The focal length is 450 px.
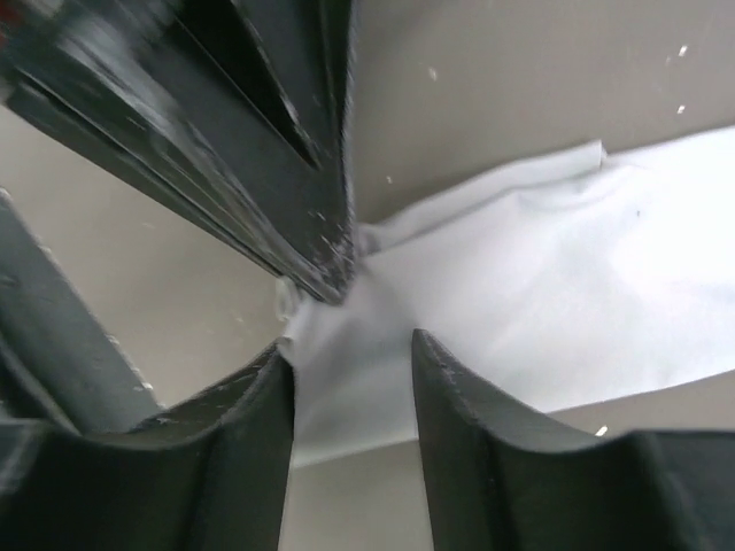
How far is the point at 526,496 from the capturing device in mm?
51

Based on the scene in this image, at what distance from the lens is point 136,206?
0.151 metres

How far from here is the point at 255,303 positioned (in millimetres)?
154

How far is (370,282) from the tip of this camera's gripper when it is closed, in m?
0.021

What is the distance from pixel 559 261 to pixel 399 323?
0.204ft

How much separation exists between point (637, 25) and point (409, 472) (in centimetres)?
18.1

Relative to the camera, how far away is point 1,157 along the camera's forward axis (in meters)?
0.148

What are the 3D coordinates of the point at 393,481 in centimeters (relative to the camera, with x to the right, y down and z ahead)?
(0.9, 7.1, 15.7)

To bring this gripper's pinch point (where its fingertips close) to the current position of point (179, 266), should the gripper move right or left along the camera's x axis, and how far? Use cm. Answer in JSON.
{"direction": "left", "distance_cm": 6.0}

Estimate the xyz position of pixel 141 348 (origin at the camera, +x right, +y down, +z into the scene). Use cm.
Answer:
(-7.6, 2.3, 15.1)

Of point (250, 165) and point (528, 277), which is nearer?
point (250, 165)

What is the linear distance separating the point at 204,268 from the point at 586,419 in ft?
0.478

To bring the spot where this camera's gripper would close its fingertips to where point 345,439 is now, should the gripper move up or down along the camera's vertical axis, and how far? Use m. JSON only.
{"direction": "down", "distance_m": 0.035}

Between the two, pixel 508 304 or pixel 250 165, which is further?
pixel 508 304

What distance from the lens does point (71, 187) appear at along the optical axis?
15.0 centimetres

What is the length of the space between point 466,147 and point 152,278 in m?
0.117

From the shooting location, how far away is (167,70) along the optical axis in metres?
0.064

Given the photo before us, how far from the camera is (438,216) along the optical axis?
15.8 cm

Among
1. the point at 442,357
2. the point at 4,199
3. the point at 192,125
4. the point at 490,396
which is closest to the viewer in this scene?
the point at 192,125

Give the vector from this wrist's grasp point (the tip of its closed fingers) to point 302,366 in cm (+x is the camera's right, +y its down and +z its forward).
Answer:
(-1.8, 0.9, 0.1)

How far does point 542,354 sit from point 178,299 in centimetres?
12.9

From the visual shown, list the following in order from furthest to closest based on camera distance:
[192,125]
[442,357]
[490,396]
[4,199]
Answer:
[4,199], [442,357], [490,396], [192,125]

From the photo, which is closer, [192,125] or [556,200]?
[192,125]

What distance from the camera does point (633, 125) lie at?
0.162 meters

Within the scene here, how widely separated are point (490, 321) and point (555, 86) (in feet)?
0.287

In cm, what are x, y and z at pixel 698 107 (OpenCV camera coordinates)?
(12.2, -6.3, 16.4)

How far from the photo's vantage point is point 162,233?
152mm
